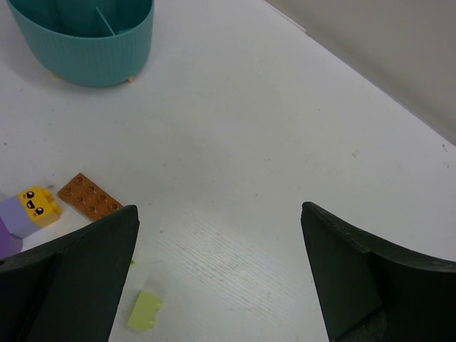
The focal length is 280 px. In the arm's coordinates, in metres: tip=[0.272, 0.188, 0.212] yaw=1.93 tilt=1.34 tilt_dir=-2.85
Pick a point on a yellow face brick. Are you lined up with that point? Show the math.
Yellow face brick: at (41, 208)
Spot straight below the gripper: (176, 263)
Error right in the image ≈ -0.135 m
Error up in the image ≈ 0.040 m
Image right, in the arm's axes = (cos(yaw), sin(yaw)) = (cos(1.93), sin(1.93)) = (-0.352, 0.936)
Image up, in the arm's axes = (-sin(yaw), cos(yaw)) = (-0.936, -0.352)
Move = error right × image right + error up × image up = -0.135 × (-0.352, 0.936) + 0.040 × (-0.936, -0.352) = (0.010, -0.140) m
New position = tip + move = (0.272, 0.188) + (0.010, -0.140) = (0.282, 0.048) m
Distance to move = √(0.010² + (-0.140)²) = 0.140 m
Lined up (within 0.02 m)? 0.140 ≥ 0.02, so no
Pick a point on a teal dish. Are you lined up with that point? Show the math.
Teal dish: at (92, 42)
Spot straight below the gripper: (176, 263)
Error right in the image ≈ -0.112 m
Error up in the image ≈ 0.195 m
Image right, in the arm's axes = (cos(yaw), sin(yaw)) = (cos(1.93), sin(1.93)) = (-0.352, 0.936)
Image up, in the arm's axes = (-sin(yaw), cos(yaw)) = (-0.936, -0.352)
Move = error right × image right + error up × image up = -0.112 × (-0.352, 0.936) + 0.195 × (-0.936, -0.352) = (-0.143, -0.173) m
New position = tip + move = (0.272, 0.188) + (-0.143, -0.173) = (0.129, 0.015) m
Distance to move = √((-0.143)² + (-0.173)²) = 0.224 m
Lined up (within 0.02 m)? 0.224 ≥ 0.02, so no
